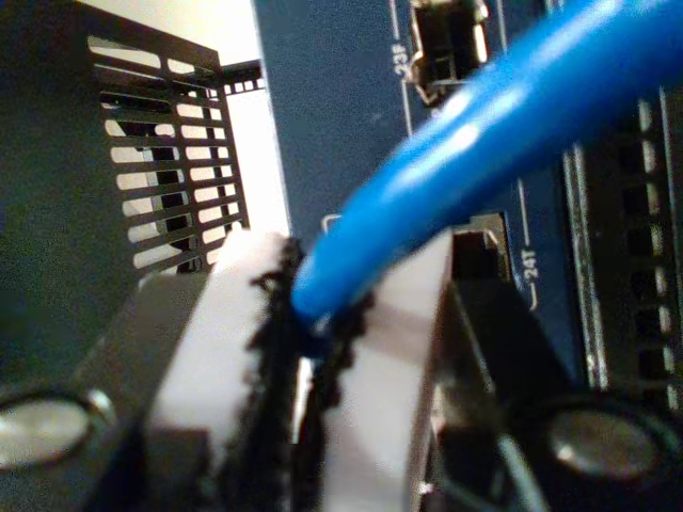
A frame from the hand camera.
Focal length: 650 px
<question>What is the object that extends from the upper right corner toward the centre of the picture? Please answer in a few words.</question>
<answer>A thick blue cable</answer>
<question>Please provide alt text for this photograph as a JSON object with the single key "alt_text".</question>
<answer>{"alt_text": "Close-up view of a gripper with white and black fingers at a blue cable, in front of a dark blue panel with ports and beside a black slotted metal panel."}</answer>
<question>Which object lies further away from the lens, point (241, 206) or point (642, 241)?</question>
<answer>point (241, 206)</answer>
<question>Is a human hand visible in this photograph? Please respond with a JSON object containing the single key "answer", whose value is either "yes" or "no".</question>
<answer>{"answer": "no"}</answer>
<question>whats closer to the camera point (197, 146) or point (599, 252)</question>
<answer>point (599, 252)</answer>
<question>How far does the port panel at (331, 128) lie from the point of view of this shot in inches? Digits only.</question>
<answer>4.3</answer>
